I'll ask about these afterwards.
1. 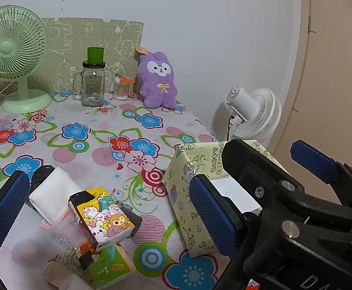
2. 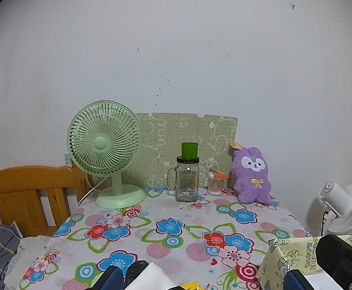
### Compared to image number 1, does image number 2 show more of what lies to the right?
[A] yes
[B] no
B

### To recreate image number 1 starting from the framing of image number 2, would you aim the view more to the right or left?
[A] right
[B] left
A

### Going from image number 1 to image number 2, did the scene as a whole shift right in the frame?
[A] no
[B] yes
B

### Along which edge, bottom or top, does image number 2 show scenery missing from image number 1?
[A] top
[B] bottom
A

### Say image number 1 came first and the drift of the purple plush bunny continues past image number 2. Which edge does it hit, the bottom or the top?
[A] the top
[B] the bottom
B

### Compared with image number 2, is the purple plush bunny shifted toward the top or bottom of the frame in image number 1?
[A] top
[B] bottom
A

